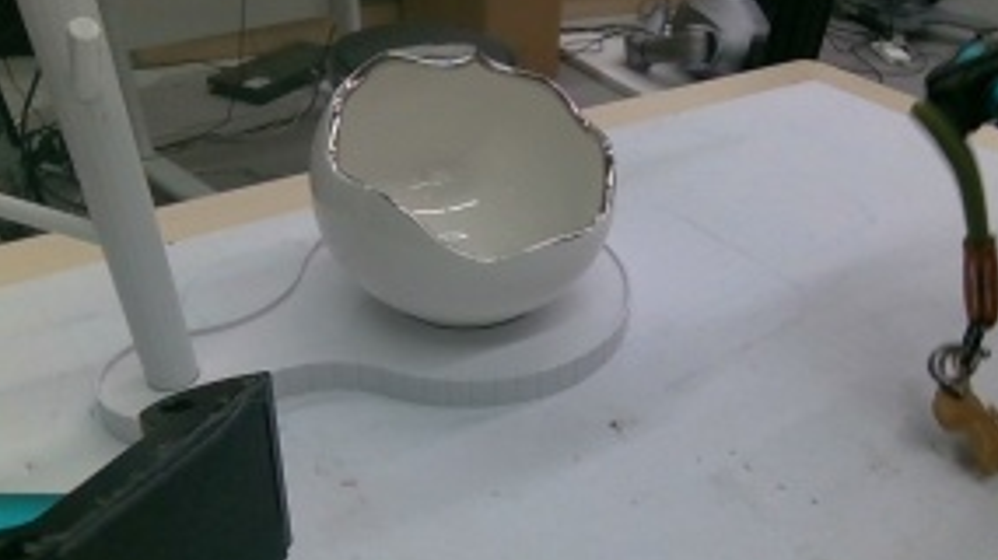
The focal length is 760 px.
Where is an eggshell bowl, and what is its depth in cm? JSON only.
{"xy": [460, 173], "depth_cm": 38.8}
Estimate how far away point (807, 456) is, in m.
0.33
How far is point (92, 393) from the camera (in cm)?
32.3
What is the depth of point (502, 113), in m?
0.38
